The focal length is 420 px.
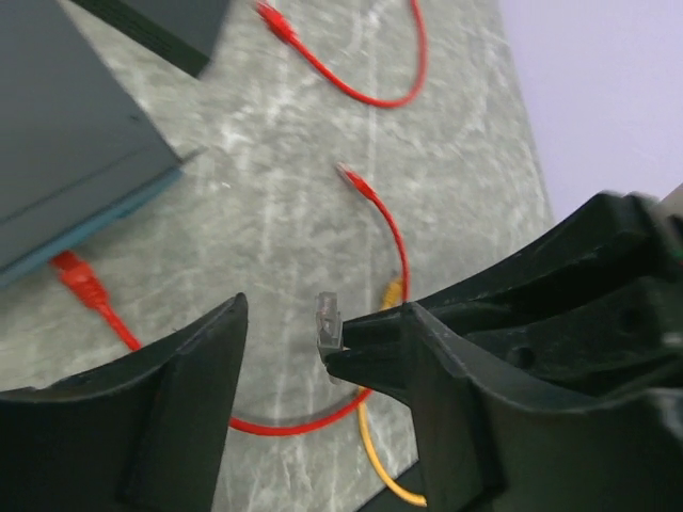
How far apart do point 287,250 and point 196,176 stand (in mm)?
82

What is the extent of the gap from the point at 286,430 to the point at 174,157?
0.180 m

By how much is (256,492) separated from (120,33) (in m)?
0.300

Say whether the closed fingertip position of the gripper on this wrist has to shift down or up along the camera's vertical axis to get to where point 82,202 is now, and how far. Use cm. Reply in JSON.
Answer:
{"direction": "up", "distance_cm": 4.3}

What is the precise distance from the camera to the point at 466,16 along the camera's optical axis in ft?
1.989

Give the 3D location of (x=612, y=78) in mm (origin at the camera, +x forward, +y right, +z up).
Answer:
(622, 410, 272)

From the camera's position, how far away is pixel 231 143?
296 mm

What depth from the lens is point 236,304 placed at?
0.462 ft

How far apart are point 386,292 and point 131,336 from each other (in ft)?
0.731

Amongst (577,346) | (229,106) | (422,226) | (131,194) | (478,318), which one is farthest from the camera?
(422,226)

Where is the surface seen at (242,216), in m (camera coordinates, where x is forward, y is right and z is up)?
(0.292, -0.068, 0.030)

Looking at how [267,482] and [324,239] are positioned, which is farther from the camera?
[324,239]

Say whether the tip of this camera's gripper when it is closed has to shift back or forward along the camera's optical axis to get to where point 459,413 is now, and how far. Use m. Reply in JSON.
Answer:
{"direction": "back", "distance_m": 0.068}

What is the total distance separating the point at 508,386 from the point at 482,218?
0.479 m

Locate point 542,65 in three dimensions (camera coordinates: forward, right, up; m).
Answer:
(0.687, 0.337, 0.321)

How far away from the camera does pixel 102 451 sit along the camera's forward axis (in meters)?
0.061

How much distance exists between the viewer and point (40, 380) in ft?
0.655

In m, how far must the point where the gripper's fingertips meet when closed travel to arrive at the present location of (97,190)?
0.125

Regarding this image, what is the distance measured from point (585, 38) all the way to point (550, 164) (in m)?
0.193

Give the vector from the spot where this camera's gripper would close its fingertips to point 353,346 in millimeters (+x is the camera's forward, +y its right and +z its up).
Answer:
(27, 12, -19)

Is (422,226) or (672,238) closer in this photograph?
(672,238)

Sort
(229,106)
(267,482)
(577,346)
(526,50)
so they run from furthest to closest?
(526,50) → (229,106) → (267,482) → (577,346)

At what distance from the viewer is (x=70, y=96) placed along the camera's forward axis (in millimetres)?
192

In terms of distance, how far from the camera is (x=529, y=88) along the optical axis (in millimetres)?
707

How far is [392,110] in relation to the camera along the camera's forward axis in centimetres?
43.6

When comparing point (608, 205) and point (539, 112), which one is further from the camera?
point (539, 112)

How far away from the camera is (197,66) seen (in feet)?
0.903
